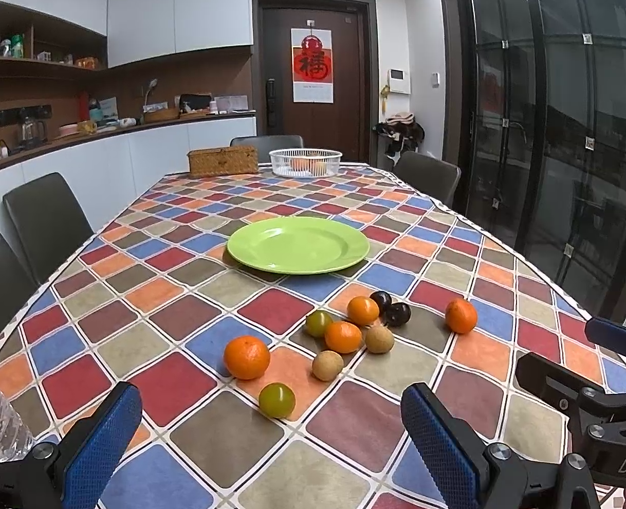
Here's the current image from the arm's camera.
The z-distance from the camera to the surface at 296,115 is 2.45 m.
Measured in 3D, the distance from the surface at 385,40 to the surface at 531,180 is 1.65 m.
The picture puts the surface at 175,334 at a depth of 0.31 m.
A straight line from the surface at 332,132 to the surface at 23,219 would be 2.34 m long.
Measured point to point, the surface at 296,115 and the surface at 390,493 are 2.64 m apart.
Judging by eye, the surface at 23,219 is 0.72 m from the camera.
